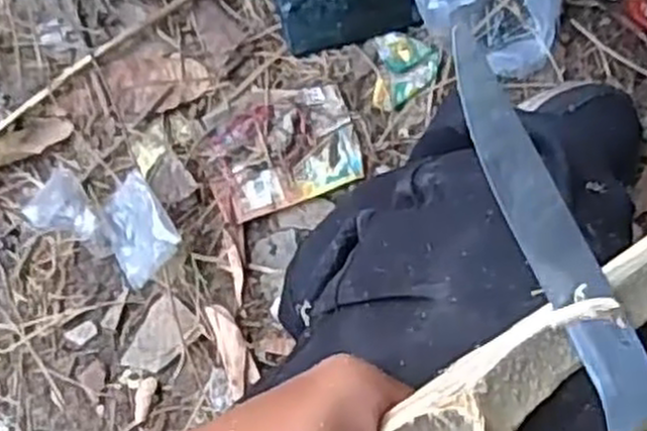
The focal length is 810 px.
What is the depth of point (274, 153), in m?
0.750
